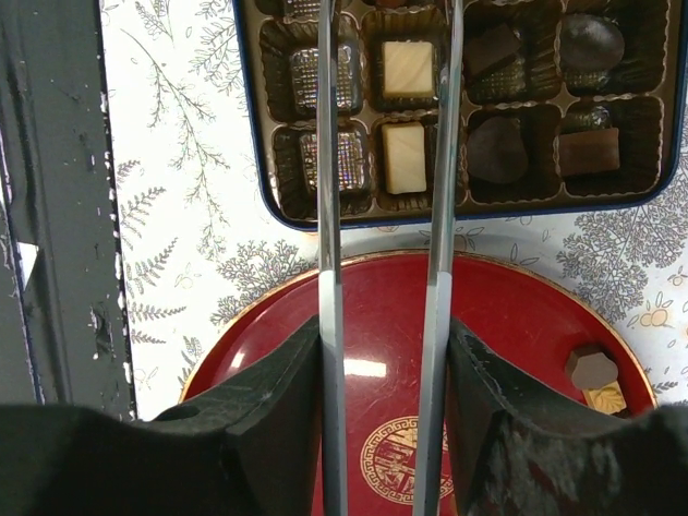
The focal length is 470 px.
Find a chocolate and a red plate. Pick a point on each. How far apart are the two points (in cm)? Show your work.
Chocolate: pixel (589, 35), depth: about 21.4 cm
Red plate: pixel (526, 316), depth: about 28.1 cm
Gap across the image: about 13.6 cm
Depth gap = 28.1 - 21.4 = 6.7 cm
Total distance = sqrt(gap across the image^2 + depth gap^2) = sqrt(13.6^2 + 6.7^2) = 15.2 cm
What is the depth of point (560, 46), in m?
0.21
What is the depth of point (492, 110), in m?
0.22
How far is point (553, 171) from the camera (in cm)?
21.8
